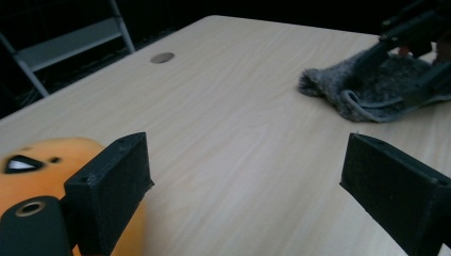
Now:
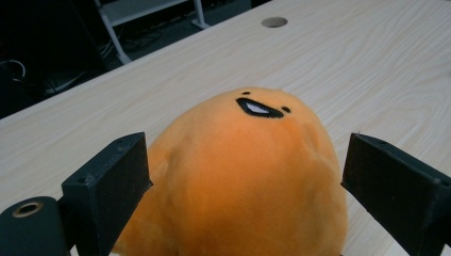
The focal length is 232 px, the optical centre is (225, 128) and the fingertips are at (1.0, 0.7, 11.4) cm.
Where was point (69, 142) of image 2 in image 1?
out of view
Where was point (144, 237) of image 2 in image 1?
out of view
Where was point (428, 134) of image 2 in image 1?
[265, 146]
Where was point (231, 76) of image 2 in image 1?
[109, 116]
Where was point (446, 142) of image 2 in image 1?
[277, 151]
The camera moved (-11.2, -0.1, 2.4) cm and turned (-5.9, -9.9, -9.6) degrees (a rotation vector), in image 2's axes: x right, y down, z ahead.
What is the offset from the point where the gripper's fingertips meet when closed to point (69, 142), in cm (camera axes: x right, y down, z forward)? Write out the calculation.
Same point in image 1: out of view, so can't triangulate
Depth by eye ~ 28.6 cm
Right of the camera ~ -19.5 cm
Down from the camera ~ 1.8 cm
From the fingertips = (right, down, depth) - fingertips = (-19.5, 1.8, 28.6) - (1.0, 0.7, 11.4) = (-20.5, 1.1, 17.2) cm
Between the fingers? no
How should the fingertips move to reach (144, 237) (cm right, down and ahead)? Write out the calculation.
Same point in image 1: out of view, so can't triangulate
Depth by eye ~ 10.6 cm
Right of the camera = (x - centre x) * depth / focal length = (144 - 225) * 10.6 / 232 = -3.7 cm
Down from the camera = (y - centre y) * depth / focal length = (237 - 128) * 10.6 / 232 = 5.0 cm
From the fingertips = (right, down, depth) - fingertips = (-3.7, 5.0, 10.6) - (1.0, 0.7, 11.4) = (-4.7, 4.3, -0.8) cm
Between the fingers? no
